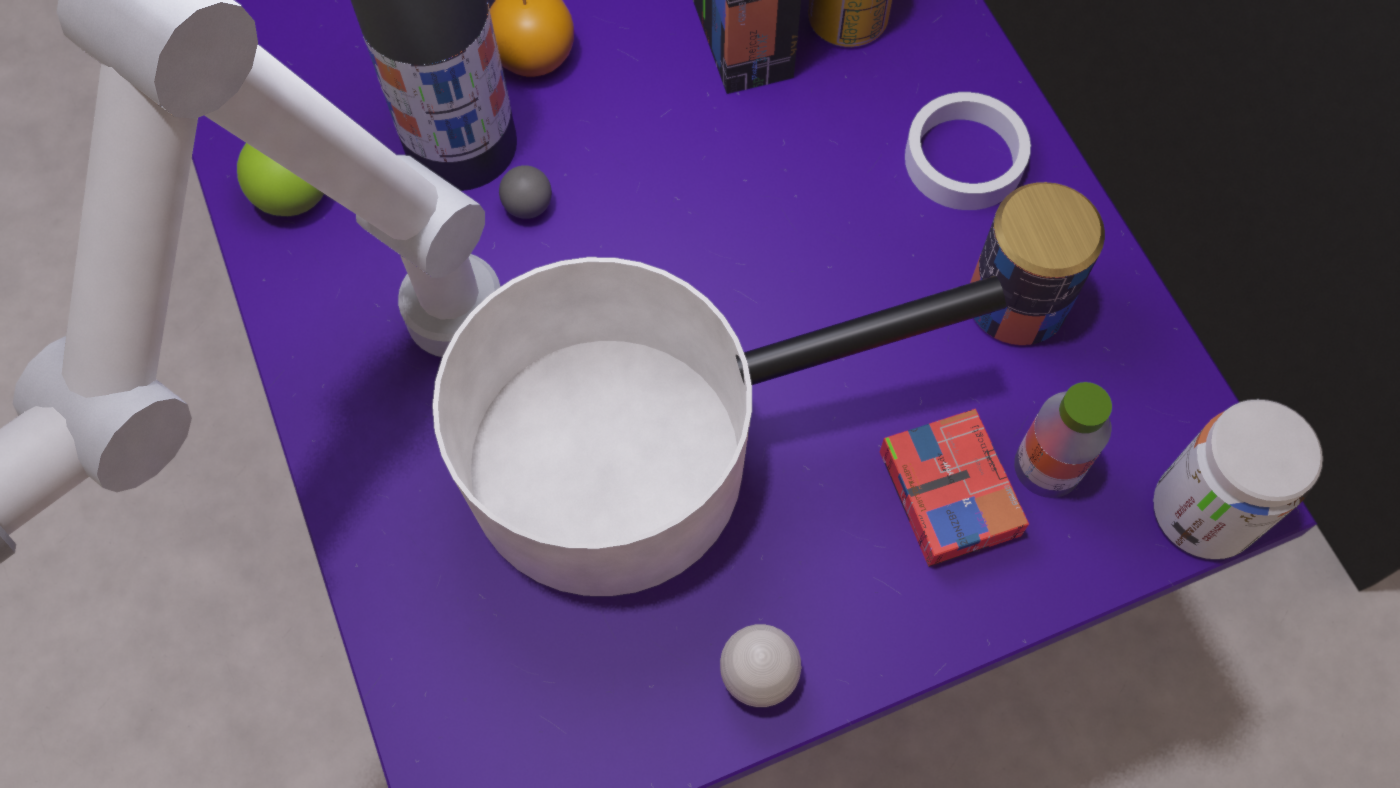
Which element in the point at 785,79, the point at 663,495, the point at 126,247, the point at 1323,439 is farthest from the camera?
the point at 1323,439

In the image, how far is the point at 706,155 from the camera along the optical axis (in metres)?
1.057

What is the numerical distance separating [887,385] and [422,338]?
13.21 inches

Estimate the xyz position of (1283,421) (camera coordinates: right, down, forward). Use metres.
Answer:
(0.362, 0.017, 0.836)

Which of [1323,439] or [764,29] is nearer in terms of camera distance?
[764,29]

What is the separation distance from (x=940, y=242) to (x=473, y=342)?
36.7cm

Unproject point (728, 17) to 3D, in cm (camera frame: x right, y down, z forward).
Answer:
(2.1, -27.8, 99.5)

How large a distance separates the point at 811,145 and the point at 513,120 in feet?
0.767

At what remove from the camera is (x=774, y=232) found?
1.028 metres

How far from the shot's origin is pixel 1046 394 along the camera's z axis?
972mm

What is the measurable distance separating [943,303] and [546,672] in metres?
0.353

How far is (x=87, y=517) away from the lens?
1573 mm

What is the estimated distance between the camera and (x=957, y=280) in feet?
3.314

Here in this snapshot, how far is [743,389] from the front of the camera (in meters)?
0.868

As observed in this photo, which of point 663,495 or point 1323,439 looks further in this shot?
point 1323,439

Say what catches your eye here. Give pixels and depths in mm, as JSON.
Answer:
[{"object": "jar", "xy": [1237, 479], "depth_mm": 820}]

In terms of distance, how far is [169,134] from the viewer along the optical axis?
1.963 feet

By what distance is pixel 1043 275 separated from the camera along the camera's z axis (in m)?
0.890
